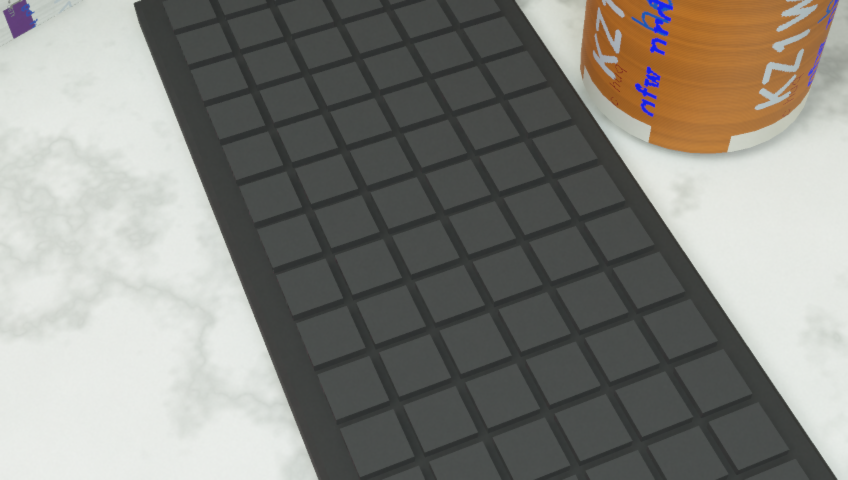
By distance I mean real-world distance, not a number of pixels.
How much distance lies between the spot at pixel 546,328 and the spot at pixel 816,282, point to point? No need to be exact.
4 inches
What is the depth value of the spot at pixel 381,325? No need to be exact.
14 inches
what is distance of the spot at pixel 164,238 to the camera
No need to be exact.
16 inches
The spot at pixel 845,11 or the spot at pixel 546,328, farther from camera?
the spot at pixel 845,11
